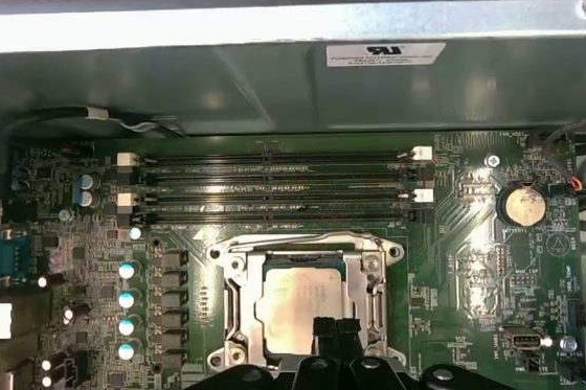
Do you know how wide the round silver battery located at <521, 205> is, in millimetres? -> Something like 24 millimetres.
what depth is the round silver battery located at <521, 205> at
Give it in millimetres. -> 209 millimetres.
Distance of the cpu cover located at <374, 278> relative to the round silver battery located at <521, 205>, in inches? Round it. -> Roughly 3 inches in a straight line.
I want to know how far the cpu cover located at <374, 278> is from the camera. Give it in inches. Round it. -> I'd say 8 inches.
